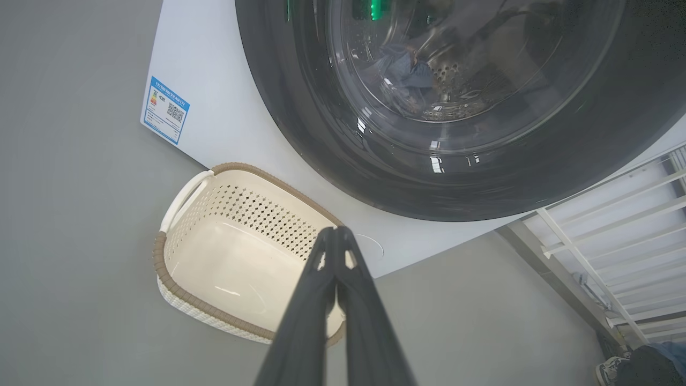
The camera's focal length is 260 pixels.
> Roughly how far is pixel (310, 126) from pixel (98, 99) in the actual scene? Measure in millimetres.
406 millimetres
> Would pixel (262, 168) be farther from the viewpoint than pixel (487, 166)?
yes
> Work out how far pixel (98, 99) is from the camera's viewpoint. Measure in millimetres.
438 millimetres
